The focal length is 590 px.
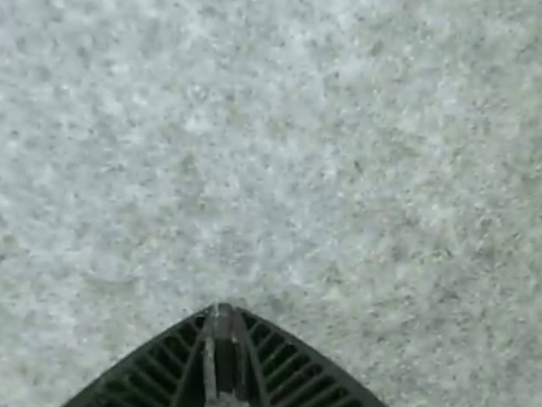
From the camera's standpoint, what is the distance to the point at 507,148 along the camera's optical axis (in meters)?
0.135

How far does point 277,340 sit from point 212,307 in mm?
18

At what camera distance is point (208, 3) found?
0.124 m

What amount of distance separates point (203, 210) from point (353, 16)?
0.172 ft

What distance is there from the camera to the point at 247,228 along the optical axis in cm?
12.7

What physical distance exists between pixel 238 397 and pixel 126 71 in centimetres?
7.0

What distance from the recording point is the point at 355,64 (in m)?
0.129

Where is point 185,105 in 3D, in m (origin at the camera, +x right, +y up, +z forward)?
(-0.018, 0.020, 0.124)

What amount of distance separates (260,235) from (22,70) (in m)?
0.059

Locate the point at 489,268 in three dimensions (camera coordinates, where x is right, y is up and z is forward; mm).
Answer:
(50, -15, 136)

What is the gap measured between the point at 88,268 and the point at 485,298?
0.290ft

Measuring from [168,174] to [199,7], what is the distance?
0.035m

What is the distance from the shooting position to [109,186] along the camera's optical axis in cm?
12.2

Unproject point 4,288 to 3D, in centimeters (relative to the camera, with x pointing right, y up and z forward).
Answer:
(-5.5, -1.7, 12.0)

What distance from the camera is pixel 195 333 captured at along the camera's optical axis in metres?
0.113

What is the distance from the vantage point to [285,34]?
0.414ft

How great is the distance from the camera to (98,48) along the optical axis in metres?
0.121

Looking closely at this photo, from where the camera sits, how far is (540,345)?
13.8 cm
